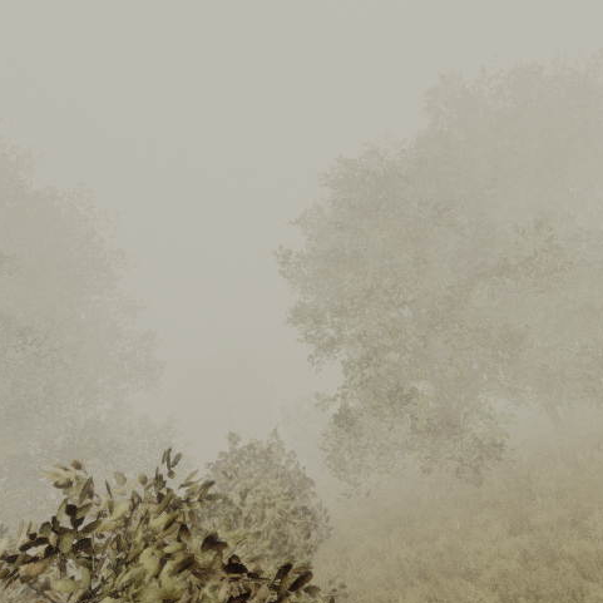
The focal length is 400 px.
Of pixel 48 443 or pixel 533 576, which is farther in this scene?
pixel 48 443

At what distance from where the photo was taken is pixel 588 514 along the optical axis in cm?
734

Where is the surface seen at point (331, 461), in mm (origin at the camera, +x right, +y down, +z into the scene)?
(988, 4982, 12294)

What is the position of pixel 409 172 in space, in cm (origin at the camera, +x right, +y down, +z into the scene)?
(367, -431, 1323)

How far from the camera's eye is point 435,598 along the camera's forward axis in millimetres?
6796

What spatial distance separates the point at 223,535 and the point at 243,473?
27.0 feet

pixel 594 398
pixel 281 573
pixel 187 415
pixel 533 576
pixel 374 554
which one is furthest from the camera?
pixel 187 415

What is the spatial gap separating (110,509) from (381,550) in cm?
833

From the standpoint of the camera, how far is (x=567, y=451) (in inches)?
425

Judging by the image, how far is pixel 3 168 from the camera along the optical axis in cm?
1622

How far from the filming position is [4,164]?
51.5ft

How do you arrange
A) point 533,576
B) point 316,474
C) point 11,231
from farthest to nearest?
point 316,474 → point 11,231 → point 533,576

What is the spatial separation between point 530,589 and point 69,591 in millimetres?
6123

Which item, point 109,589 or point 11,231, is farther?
point 11,231

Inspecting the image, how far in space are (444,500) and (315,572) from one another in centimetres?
470

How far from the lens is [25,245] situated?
17.3 m

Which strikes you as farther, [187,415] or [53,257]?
[187,415]

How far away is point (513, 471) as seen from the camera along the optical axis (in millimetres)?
10991

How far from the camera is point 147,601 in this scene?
2.66 metres

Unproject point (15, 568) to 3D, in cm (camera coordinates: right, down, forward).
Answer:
(-186, 176, 279)
